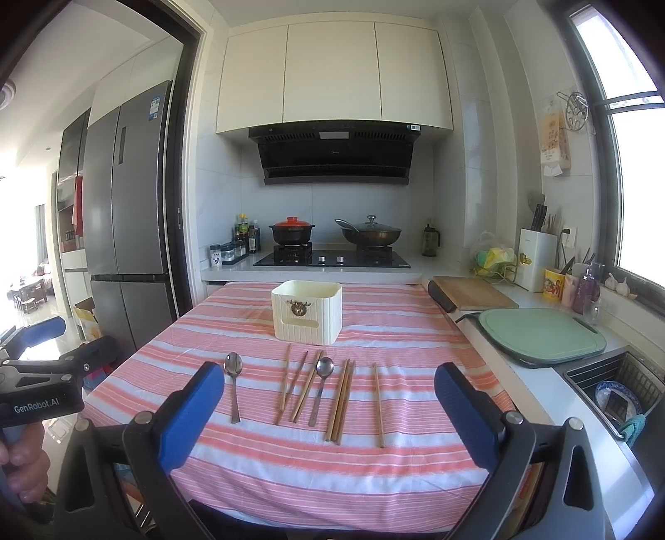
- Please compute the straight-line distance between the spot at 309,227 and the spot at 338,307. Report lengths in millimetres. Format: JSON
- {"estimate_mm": 796}
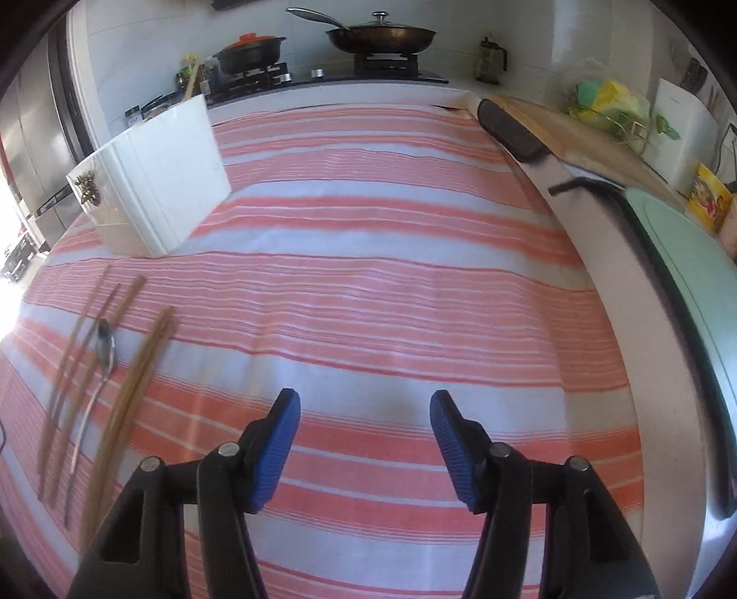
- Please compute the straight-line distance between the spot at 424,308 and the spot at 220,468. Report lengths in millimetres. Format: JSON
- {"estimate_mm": 135}
